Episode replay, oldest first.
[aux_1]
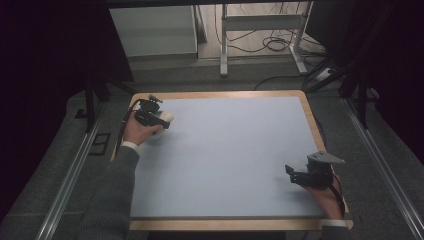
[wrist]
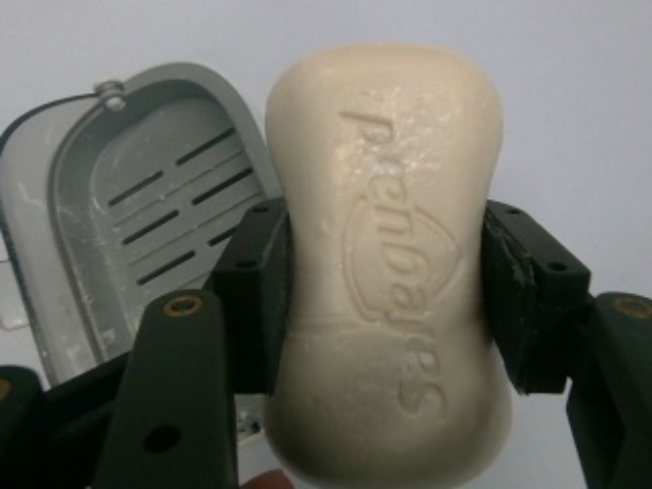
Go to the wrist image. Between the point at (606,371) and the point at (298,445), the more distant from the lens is the point at (298,445).
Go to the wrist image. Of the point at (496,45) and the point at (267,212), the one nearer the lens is the point at (267,212).
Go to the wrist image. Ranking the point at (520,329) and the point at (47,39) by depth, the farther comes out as the point at (47,39).
